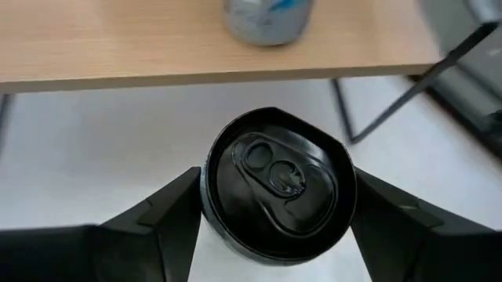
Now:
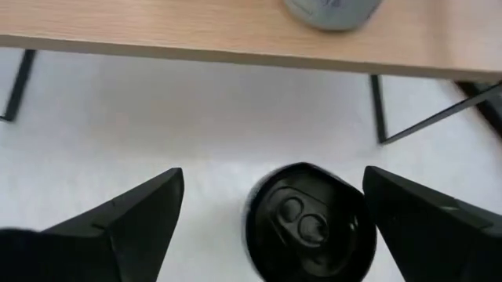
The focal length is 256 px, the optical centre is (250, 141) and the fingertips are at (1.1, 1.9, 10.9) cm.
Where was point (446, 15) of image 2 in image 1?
[372, 21]
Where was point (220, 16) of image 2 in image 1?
[174, 44]
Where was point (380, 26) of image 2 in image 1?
[314, 37]
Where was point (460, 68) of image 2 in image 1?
[388, 63]
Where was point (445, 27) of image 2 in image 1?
[373, 30]
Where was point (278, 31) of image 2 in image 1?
[226, 52]
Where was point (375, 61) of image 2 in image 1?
[312, 67]
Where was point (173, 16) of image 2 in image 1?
[130, 49]
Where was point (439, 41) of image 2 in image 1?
[369, 44]
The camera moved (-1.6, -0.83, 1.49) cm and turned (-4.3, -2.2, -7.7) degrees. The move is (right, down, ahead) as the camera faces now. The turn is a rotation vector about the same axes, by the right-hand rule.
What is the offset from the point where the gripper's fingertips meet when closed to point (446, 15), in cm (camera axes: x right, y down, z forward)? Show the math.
Match in image 1: (372, 21)
Lens distortion: small
Without the rotation = (372, 21) rotated by (4.3, 2.2, 7.7) degrees = (406, 13)
Parallax in x = 406 - 446 = -40 px
Pixels from centre = 406 - 250 = 156 px
Depth = (focal length × move right - pixels from centre × move ahead) / parallax = (256 × (-1.6) - 156 × 1.49) / (-40) = (-409.6 - 232.44) / (-40) = -642.04 / (-40) = 16.1 cm
Right of the camera ≈ 12.5 cm
Down from the camera ≈ -8.0 cm
Offset = (right, down, depth) - fingertips = (12.5, -8.0, 16.1) - (1.1, 1.9, 10.9) = (11.4, -9.9, 5.2) cm
Between the fingers? no
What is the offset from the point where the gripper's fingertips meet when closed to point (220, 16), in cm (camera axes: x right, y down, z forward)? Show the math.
Match in image 1: (174, 44)
Lens distortion: small
Without the rotation = (174, 44) rotated by (4.3, 2.2, 7.7) degrees = (197, 13)
Parallax in x = 197 - 220 = -23 px
Pixels from centre = 197 - 250 = -53 px
Depth = (focal length × move right - pixels from centre × move ahead) / parallax = (256 × (-1.6) - (-53) × 1.49) / (-23) = (-409.6 - (-78.97)) / (-23) = -330.63 / (-23) = 14.4 cm
Right of the camera = (x - centre x) × depth / focal length = (220 - 250) × 14.4 / 256 = -1.7 cm
Down from the camera = (y - centre y) × depth / focal length = (16 - 141) × 14.4 / 256 = -7.0 cm
Offset = (right, down, depth) - fingertips = (-1.7, -7.0, 14.4) - (1.1, 1.9, 10.9) = (-2.8, -8.9, 3.5) cm
Between the fingers? no
